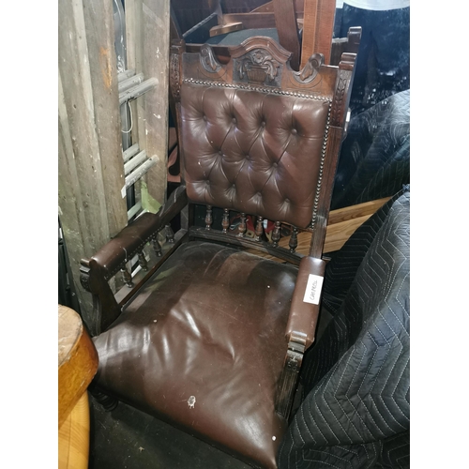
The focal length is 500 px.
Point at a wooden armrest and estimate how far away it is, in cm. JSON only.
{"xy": [299, 329], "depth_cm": 122.2}
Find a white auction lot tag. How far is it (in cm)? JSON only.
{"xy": [313, 289], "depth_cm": 132.2}
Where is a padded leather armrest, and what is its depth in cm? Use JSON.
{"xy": [137, 234], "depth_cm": 151.8}
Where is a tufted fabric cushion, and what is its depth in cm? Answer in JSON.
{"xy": [252, 151], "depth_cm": 156.4}
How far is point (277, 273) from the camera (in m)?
1.640
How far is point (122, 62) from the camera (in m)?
1.614
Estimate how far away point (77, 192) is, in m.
1.566
